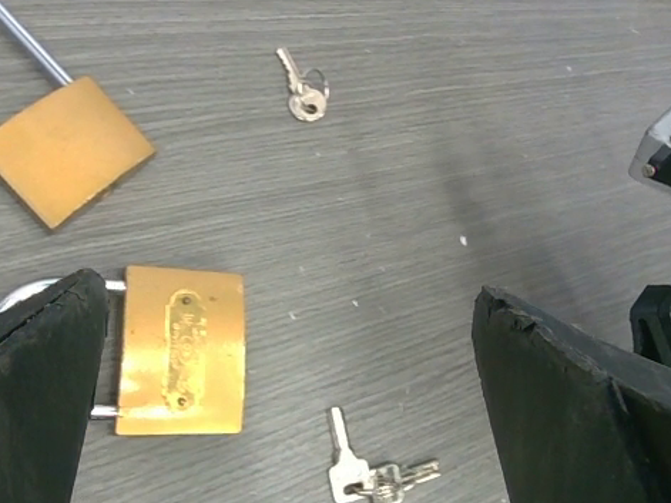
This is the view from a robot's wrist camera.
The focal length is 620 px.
- Keeping the gripper fixed, which way in the image must the key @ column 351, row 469 be moved to line up with it: left or right?
- left
- To get to the key in this view, which way must the padlock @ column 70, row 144 slide, left or right?
- right
- In the frame, which way do you look from the key to find the padlock: down or up?
- up
- After the gripper moves 5.8 inches in its pointing direction, are the fingertips beyond the point level with the padlock? Write 1 for yes and 0 for no.
- 1
